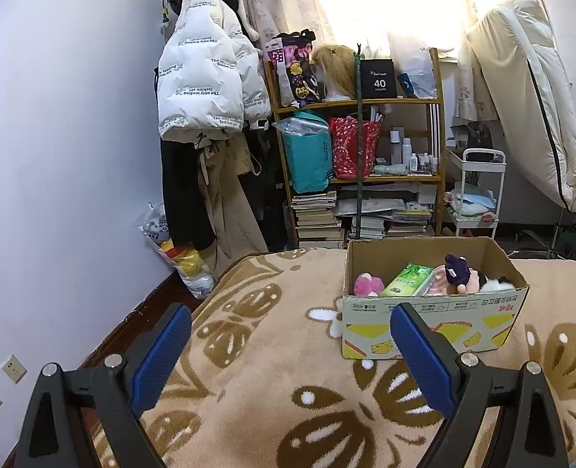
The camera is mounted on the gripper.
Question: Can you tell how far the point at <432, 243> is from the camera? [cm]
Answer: The camera is 35.1 cm from the point at <432, 243>.

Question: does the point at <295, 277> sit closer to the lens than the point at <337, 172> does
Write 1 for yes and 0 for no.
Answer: 1

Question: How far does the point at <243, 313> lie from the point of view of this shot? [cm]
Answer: About 43.9 cm from the camera.

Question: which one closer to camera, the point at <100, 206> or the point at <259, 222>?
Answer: That would be the point at <100, 206>.

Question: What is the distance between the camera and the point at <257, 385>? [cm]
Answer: 29.6 cm from the camera.

